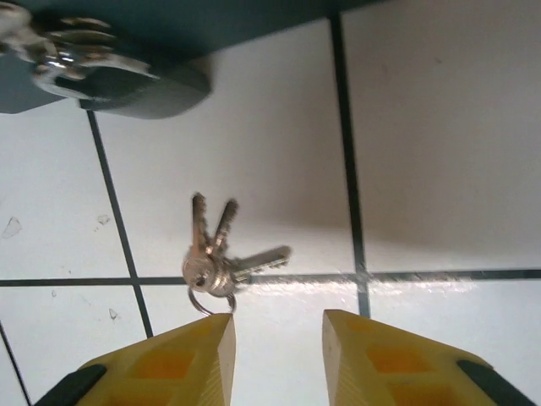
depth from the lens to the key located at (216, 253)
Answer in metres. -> Close to 0.135 metres.
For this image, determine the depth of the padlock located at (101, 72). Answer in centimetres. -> The depth is 9.1 centimetres.
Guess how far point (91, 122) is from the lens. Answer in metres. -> Looks like 0.135 metres.
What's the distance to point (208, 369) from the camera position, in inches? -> The camera is 2.5 inches from point (208, 369).
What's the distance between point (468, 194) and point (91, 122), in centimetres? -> Straight line: 14.2 centimetres.
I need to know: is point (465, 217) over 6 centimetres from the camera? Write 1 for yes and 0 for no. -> 1
